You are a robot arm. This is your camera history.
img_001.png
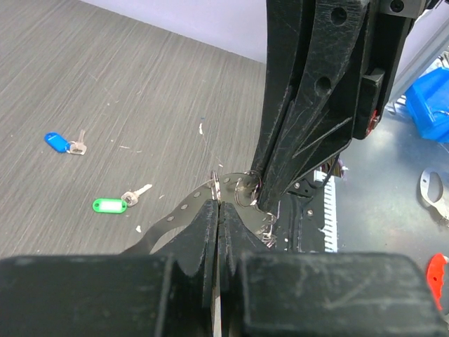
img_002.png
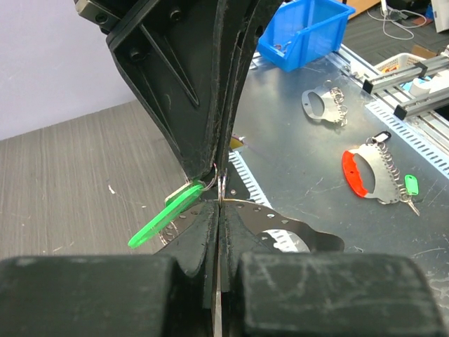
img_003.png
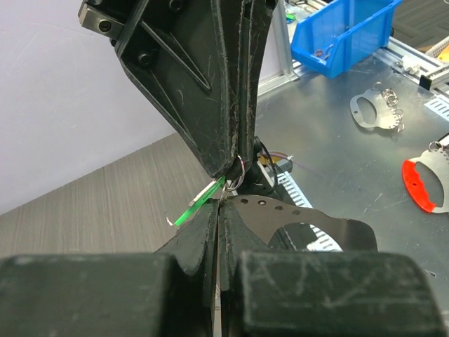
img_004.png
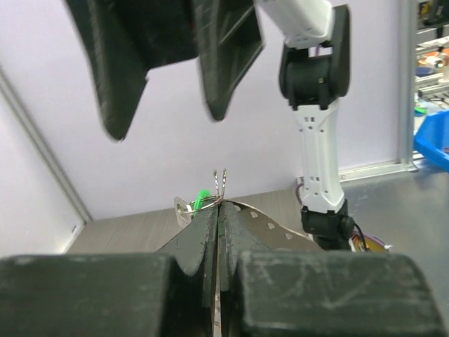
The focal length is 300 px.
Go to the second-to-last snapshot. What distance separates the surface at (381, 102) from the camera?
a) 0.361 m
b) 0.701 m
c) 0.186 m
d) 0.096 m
b
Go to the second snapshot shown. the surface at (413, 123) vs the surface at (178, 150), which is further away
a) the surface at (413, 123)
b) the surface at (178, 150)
a
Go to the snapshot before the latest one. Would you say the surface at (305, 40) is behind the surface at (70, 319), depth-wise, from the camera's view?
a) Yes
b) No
a
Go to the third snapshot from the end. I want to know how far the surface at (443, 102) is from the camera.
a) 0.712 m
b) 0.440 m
a
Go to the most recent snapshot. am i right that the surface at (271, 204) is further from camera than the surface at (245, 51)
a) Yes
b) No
a
